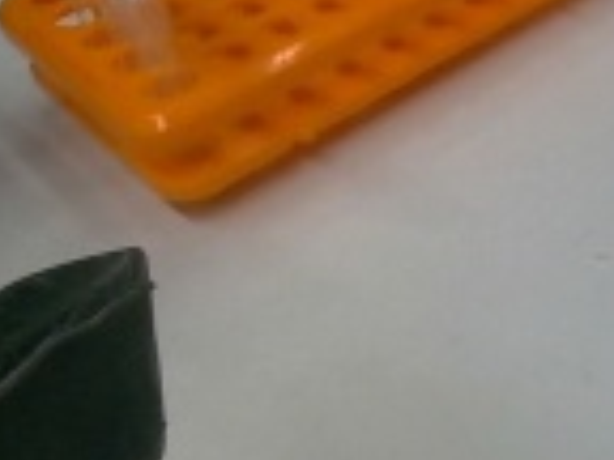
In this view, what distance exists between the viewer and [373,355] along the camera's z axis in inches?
11.00

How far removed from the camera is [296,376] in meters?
0.280

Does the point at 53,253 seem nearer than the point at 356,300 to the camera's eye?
No

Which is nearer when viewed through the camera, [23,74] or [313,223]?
[313,223]

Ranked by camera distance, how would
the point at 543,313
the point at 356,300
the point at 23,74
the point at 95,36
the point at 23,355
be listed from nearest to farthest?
the point at 23,355 < the point at 543,313 < the point at 356,300 < the point at 95,36 < the point at 23,74

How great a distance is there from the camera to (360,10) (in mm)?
335

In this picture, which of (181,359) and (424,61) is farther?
(424,61)

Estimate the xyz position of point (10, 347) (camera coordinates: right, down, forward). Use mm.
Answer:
(-21, 9, 74)

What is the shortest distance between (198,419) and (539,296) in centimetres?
10.7

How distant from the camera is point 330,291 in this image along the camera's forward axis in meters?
0.302

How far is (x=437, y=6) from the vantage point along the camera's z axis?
13.86 inches

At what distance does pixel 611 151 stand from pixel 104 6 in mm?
175

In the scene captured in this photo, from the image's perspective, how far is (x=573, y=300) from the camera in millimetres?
277

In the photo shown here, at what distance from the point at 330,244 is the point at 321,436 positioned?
0.251 ft

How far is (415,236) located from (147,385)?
230 mm

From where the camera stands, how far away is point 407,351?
0.909 ft

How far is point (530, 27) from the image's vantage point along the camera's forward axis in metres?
0.390

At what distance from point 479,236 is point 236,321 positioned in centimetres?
8.2

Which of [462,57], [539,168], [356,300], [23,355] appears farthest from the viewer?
[462,57]

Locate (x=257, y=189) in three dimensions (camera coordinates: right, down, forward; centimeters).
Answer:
(-1.6, -1.5, 34.7)

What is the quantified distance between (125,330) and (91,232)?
272 millimetres

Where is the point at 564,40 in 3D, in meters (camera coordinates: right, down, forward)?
(0.108, -0.080, 0.378)

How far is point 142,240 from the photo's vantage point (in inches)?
13.34
